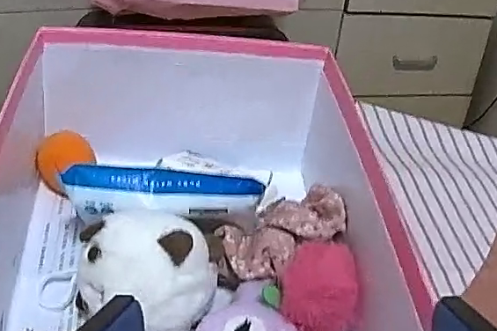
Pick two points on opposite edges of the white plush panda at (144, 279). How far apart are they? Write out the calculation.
Real span ≈ 7.4 cm
Edges: (77, 279), (216, 279)
Apparent span = 216 − 77 = 139 px
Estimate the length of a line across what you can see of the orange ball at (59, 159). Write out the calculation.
Real span ≈ 4.1 cm
Edges: (41, 178), (83, 136)
Apparent span = √((83 − 41)² + (178 − 136)²) = 59 px
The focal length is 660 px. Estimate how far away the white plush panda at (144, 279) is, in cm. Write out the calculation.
Depth = focal length × real span ÷ apparent span = 660 × 7.4 ÷ 139 = 35.1 cm
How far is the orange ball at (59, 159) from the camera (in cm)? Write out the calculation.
Depth = focal length × real span ÷ apparent span = 660 × 4.1 ÷ 59 = 45.9 cm
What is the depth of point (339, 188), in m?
0.41
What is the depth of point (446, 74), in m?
1.38
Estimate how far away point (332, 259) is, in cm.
35.5
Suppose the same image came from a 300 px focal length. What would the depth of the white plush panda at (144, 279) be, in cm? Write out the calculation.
Depth = focal length × real span ÷ apparent span = 300 × 7.4 ÷ 139 = 16.0 cm
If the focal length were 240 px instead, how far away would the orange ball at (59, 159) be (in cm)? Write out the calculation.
Depth = focal length × real span ÷ apparent span = 240 × 4.1 ÷ 59 = 16.7 cm
